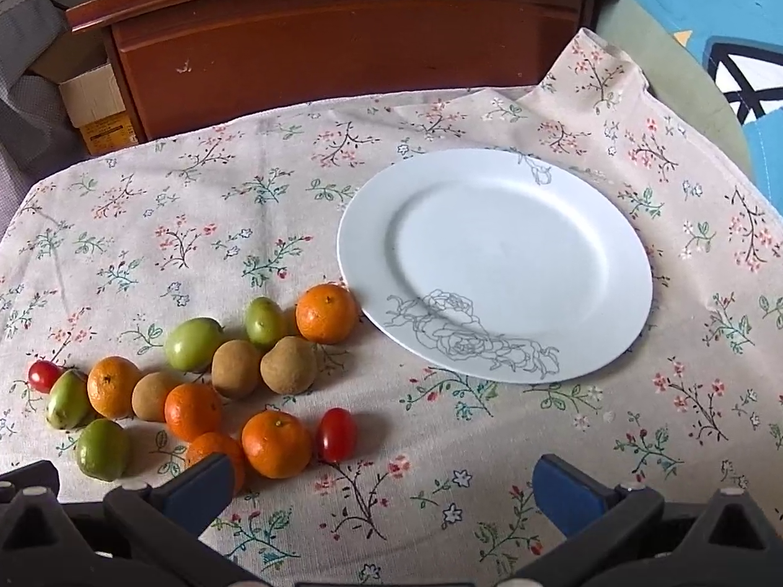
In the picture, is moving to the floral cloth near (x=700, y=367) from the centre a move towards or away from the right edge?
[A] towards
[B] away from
[A] towards

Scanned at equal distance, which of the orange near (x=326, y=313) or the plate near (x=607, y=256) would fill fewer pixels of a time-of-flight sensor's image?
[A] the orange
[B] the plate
[A] the orange

